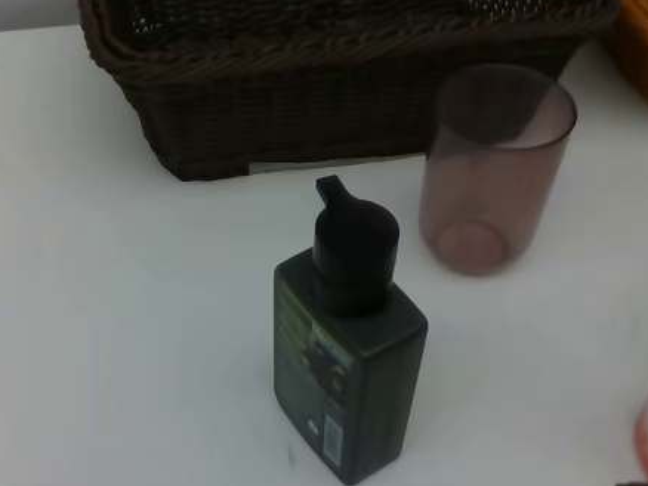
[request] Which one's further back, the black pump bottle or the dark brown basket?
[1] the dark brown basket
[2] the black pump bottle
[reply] [1] the dark brown basket
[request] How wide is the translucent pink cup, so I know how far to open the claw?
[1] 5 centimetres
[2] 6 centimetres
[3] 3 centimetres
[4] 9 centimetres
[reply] [2] 6 centimetres
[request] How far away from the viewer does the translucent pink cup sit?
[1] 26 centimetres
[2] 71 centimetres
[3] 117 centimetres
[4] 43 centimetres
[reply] [4] 43 centimetres
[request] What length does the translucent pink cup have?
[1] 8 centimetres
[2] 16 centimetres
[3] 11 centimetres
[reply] [3] 11 centimetres
